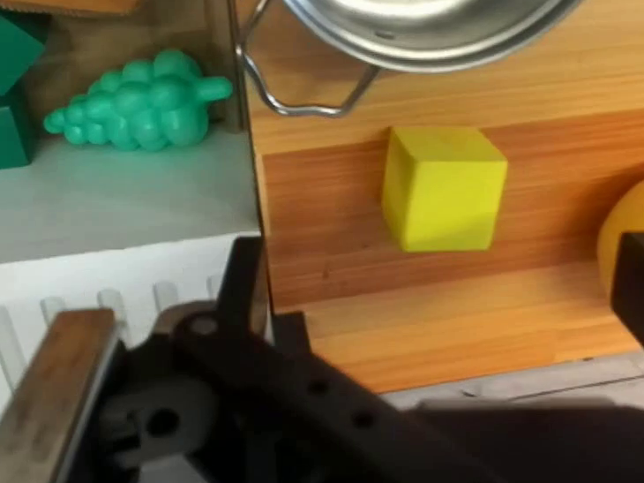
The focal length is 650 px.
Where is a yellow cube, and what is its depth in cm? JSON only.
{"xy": [446, 167], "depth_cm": 17.8}
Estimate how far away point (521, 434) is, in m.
0.090
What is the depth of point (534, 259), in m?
0.236
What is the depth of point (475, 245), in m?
0.191
